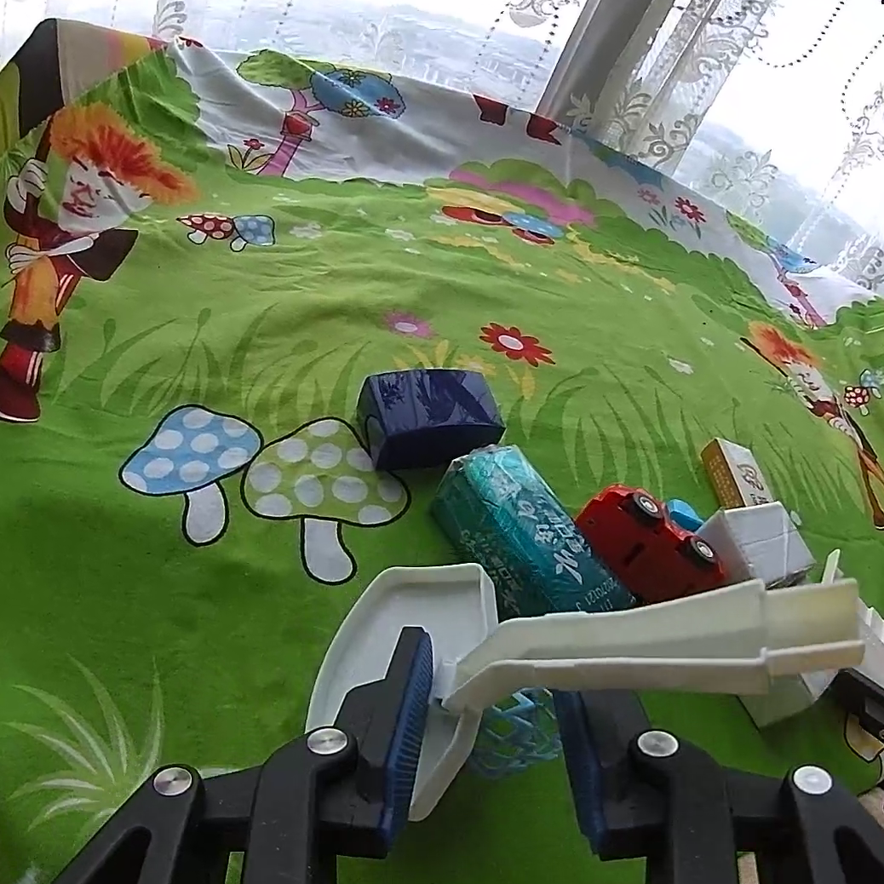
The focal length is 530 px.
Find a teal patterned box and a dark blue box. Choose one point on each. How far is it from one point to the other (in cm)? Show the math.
Teal patterned box: pixel (499, 513), depth ~ 16.1 cm
Dark blue box: pixel (419, 417), depth ~ 18.0 cm
Gap across the image ~ 4.3 cm
Depth gap = 18.0 - 16.1 = 1.9 cm
Distance = sqrt(gap across the image**2 + depth gap**2) = sqrt(4.3**2 + 1.9**2) = 4.7 cm
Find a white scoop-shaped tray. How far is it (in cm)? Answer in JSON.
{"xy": [741, 636], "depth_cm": 7.4}
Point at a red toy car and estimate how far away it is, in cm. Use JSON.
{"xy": [627, 528], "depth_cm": 17.9}
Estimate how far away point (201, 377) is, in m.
0.184
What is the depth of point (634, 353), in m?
0.314
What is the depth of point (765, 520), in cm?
19.0
